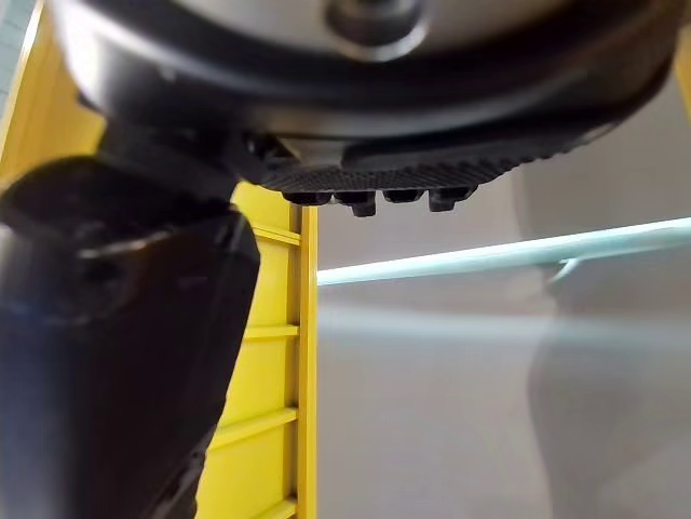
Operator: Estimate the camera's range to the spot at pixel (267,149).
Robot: The spot at pixel (267,149) appears at a camera distance of 2.2in.
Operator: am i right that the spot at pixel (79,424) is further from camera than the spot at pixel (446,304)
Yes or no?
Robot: no
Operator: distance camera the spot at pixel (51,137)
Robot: The depth at the spot at pixel (51,137) is 5.0in.
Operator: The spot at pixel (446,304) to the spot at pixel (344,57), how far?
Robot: In the real scene, the spot at pixel (446,304) and the spot at pixel (344,57) are separated by 27.2in, point to point.
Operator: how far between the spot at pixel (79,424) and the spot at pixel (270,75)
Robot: The 3D distance between the spot at pixel (79,424) and the spot at pixel (270,75) comes to 2.4in.
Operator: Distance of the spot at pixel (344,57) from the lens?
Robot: Looking through the camera, the spot at pixel (344,57) is about 1.9in away.
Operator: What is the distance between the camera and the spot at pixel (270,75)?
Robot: The spot at pixel (270,75) appears at a camera distance of 1.9in.
